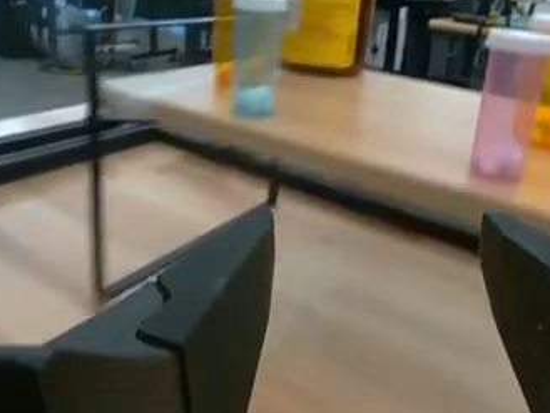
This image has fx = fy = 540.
Query: L/R offset to the pink vial near (504, 101) from the tips in metres? Roughly is fine. Count left as positive.
Result: -0.06
Query: Distance from the jaw tips to the pink vial near (504, 101) along the approach axis in metres? Roughly is fine.
Result: 0.12
